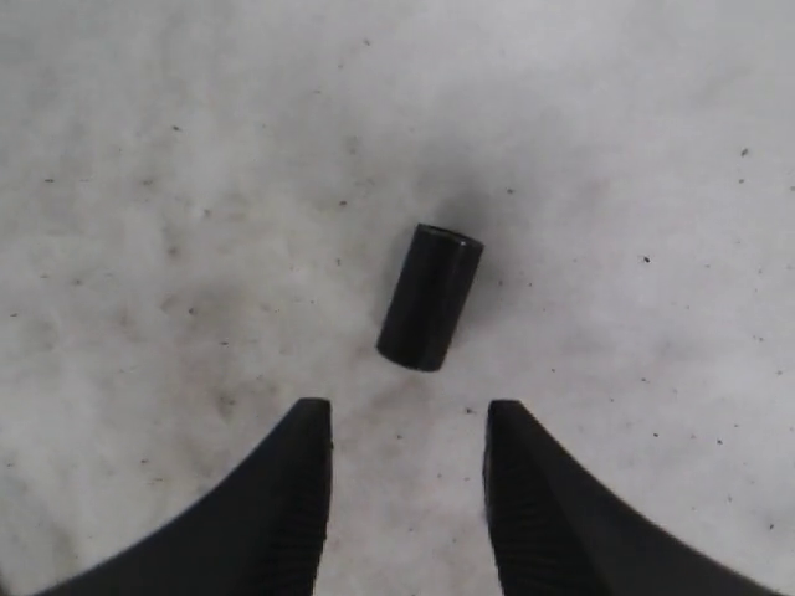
The black sleeve is roughly 0.017 m across.
At full length, the black sleeve measures close to 0.034 m.
The camera's distance to the black sleeve comes out to 0.143 m.
